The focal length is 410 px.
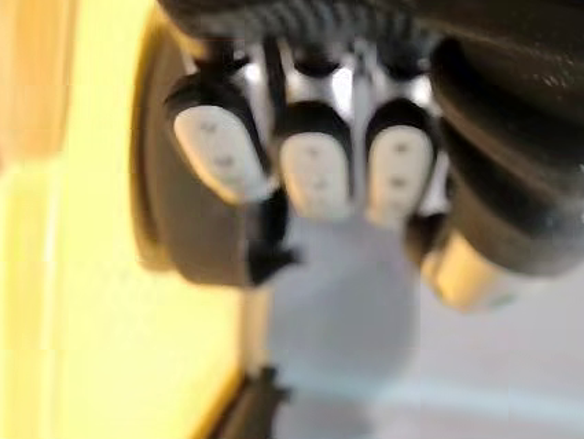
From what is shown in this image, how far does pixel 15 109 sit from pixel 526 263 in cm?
11.0

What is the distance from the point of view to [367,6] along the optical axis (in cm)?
7.2

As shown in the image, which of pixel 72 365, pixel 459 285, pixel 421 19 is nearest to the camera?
pixel 421 19

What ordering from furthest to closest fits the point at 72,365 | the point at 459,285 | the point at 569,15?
the point at 72,365
the point at 459,285
the point at 569,15

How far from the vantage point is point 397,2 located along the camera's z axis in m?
0.065

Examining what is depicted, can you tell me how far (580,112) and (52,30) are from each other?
0.377 feet

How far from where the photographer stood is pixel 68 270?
0.395 ft

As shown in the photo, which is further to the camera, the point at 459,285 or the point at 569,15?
the point at 459,285

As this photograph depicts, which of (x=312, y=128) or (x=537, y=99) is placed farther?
(x=312, y=128)

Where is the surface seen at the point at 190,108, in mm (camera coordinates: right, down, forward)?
(-20, -22, 89)

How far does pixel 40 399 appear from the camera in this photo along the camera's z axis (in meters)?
0.120

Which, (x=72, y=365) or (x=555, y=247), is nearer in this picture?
(x=555, y=247)

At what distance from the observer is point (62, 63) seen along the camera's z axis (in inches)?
4.55

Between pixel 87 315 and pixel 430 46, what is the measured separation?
0.120 meters

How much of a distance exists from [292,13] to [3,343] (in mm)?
96

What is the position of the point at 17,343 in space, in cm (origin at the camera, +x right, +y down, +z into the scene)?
(-6.6, 3.0, 10.9)

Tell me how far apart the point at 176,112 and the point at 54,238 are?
52mm

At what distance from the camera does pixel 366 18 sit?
76 millimetres

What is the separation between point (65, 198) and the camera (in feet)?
0.396

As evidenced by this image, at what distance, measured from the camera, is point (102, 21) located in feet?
0.429

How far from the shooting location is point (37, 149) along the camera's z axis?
4.32 inches

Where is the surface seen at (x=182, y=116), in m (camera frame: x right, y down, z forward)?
(-0.022, -0.021, 0.091)

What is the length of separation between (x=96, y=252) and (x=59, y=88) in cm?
4.7
